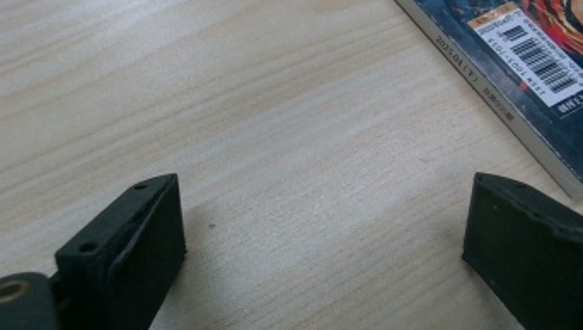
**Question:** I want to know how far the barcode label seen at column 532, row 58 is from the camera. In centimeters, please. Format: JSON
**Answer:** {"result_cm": 12.2}

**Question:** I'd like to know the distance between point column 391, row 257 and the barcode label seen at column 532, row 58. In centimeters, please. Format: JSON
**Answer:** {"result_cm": 8.4}

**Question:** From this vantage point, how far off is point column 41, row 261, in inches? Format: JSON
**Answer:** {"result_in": 4.0}

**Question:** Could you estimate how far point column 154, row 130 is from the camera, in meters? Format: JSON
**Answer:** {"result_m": 0.118}

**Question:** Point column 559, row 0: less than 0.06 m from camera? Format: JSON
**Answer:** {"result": false}

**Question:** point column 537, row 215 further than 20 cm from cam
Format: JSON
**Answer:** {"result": false}

